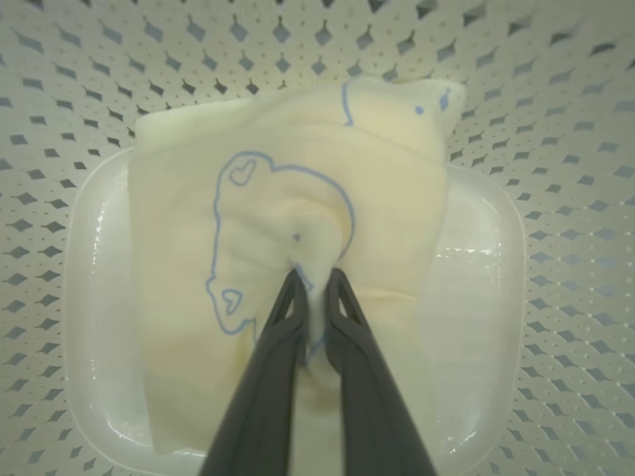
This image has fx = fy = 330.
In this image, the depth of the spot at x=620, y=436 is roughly 10 centimetres.
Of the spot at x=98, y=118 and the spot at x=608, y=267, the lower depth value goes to the spot at x=608, y=267.
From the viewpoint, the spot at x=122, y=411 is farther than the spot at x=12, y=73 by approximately 6 centimetres.
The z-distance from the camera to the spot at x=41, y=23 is 9 centimetres.
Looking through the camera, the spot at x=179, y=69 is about 12 centimetres away.
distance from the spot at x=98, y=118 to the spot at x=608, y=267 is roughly 21 centimetres
